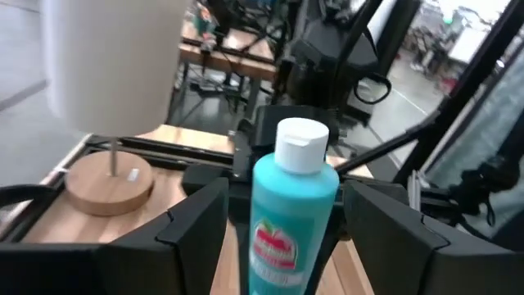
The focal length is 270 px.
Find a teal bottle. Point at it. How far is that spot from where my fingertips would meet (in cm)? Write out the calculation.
Where the fingertips would meet: pixel (288, 196), depth: about 11.0 cm
Teal bottle: pixel (293, 215), depth: about 13.1 cm
Forward = object depth - fingertip depth = 13.1 - 11.0 = 2.1 cm
Right of the fingertips: about 0.5 cm
Down from the fingertips: about 1.3 cm
Straight-line distance = sqrt(forward^2 + right^2 + down^2) = sqrt(2.1^2 + 0.5^2 + 1.3^2) = 2.5 cm
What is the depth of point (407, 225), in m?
0.067
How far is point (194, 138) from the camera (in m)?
0.716
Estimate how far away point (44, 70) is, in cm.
256.7
